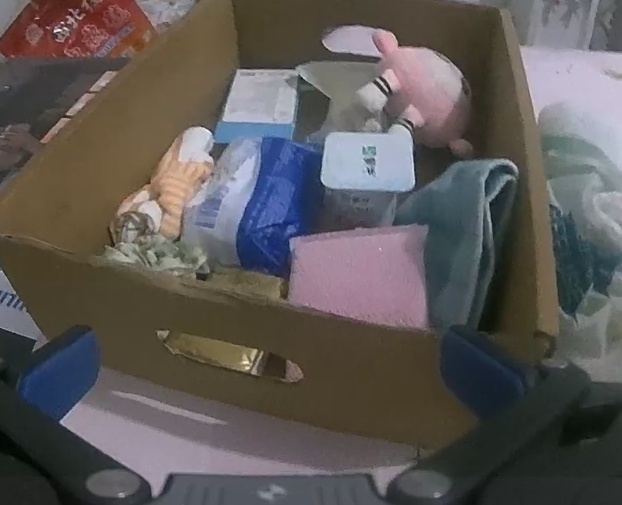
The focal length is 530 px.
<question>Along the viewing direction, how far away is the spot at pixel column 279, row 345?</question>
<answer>24.6 cm</answer>
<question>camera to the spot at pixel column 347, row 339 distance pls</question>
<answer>22.7 cm</answer>
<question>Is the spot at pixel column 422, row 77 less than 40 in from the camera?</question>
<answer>yes</answer>
